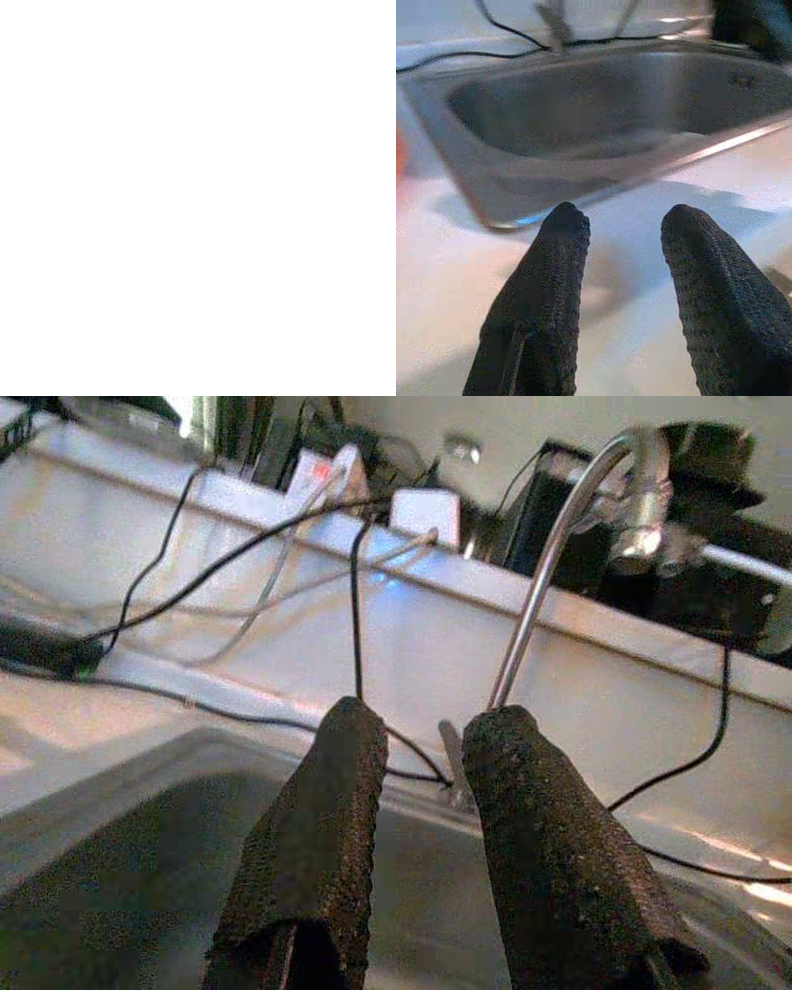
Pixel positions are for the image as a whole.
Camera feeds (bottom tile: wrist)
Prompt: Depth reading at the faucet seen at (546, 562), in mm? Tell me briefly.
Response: That's 438 mm.

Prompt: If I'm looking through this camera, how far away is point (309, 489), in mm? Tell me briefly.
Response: That's 520 mm.

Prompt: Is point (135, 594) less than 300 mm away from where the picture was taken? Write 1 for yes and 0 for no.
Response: 0

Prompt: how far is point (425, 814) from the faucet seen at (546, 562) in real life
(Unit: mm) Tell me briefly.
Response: It's about 249 mm.

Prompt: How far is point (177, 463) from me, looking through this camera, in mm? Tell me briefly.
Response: The depth is 483 mm.

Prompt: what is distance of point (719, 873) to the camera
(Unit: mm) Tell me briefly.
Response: Close to 523 mm.

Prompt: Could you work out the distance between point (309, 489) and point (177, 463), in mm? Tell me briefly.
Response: About 129 mm apart.

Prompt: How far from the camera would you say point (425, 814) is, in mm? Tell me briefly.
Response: Around 443 mm.

